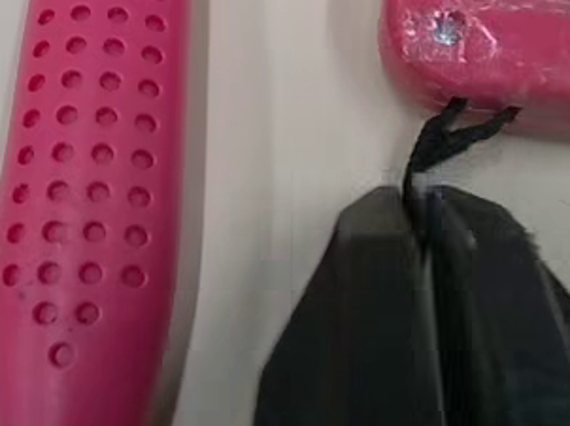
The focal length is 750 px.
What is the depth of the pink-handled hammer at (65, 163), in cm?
9.7
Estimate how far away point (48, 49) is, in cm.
10.0
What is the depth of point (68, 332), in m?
0.09
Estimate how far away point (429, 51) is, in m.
0.10
